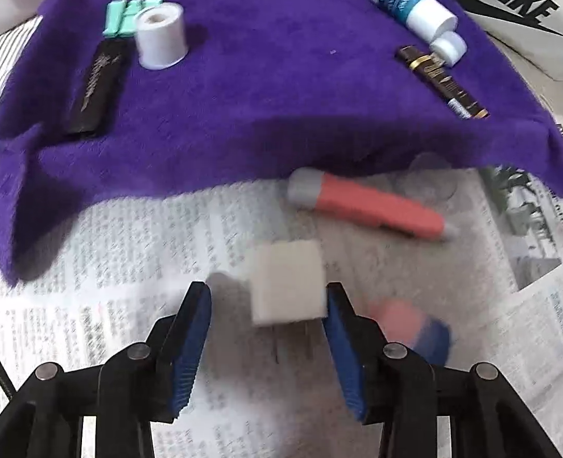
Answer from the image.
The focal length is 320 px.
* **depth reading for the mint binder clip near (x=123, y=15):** 16 centimeters
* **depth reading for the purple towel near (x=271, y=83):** 17 centimeters
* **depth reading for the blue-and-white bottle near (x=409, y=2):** 19 centimeters
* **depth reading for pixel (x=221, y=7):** 19 centimeters
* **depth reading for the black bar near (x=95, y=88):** 14 centimeters
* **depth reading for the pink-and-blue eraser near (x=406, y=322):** 12 centimeters
